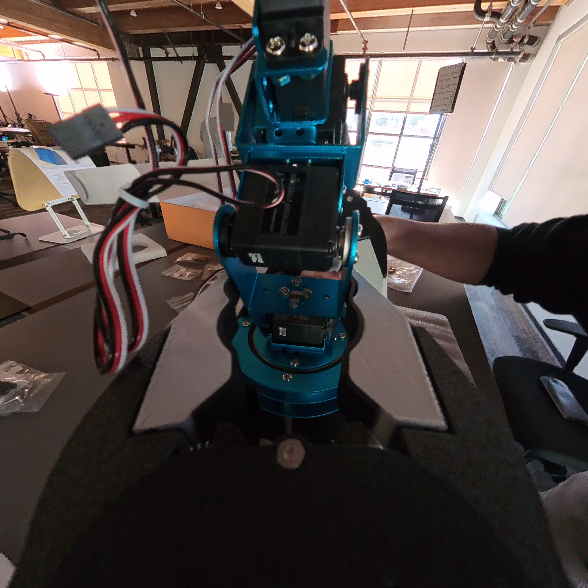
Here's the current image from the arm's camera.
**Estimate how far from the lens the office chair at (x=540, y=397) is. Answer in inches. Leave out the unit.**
40.7

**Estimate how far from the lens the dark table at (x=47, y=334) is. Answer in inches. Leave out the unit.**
12.0

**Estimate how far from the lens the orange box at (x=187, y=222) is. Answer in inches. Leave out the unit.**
21.4

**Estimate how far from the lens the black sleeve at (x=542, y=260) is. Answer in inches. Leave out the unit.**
12.6

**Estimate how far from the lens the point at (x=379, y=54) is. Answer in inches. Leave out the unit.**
182.2

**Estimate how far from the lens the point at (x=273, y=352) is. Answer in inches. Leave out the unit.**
7.5

